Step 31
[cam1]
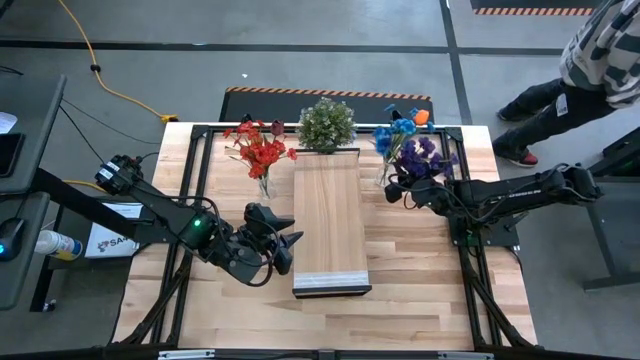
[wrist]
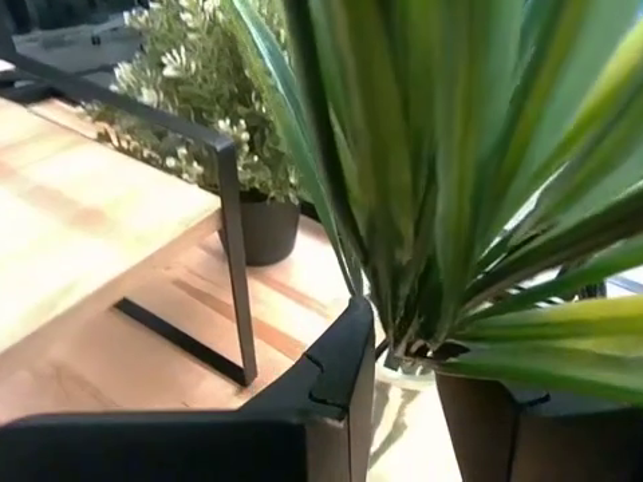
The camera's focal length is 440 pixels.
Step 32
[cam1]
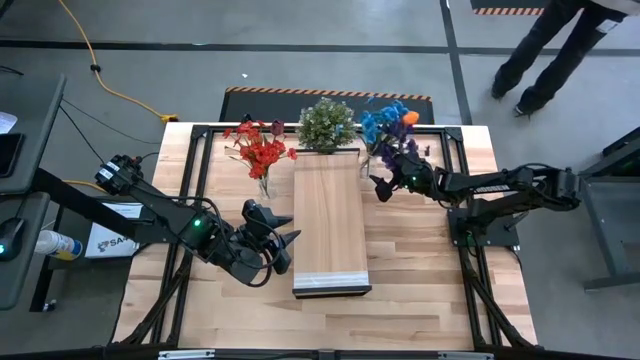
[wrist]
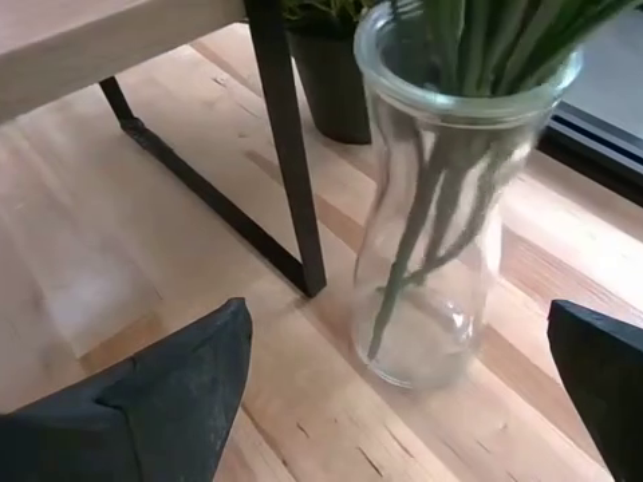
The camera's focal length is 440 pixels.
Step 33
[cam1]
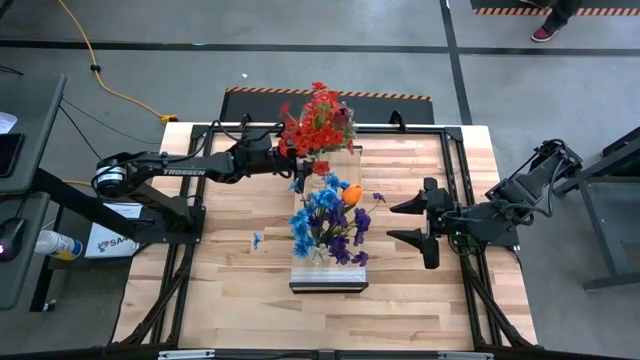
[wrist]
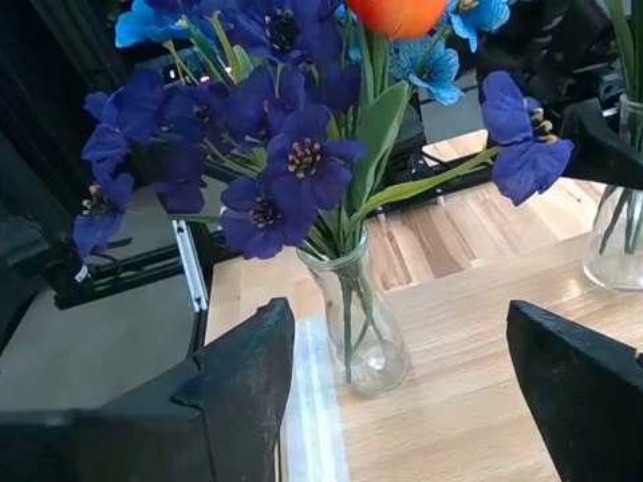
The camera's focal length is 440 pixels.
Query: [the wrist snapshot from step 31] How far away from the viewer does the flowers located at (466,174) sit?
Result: 6.5 centimetres
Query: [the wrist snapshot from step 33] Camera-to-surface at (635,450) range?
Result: 5.9 centimetres
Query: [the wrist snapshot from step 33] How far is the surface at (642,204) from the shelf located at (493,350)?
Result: 15.5 centimetres
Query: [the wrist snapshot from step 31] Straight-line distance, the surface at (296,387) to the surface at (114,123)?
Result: 25.3 centimetres
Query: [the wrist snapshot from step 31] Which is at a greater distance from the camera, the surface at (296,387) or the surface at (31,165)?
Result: The surface at (31,165)
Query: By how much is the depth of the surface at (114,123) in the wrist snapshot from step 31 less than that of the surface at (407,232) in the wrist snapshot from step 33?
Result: 44.0 centimetres
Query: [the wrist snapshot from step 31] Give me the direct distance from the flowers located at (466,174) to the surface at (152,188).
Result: 18.0 centimetres
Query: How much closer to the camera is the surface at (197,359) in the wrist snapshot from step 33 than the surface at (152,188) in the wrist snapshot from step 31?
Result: 13.7 centimetres
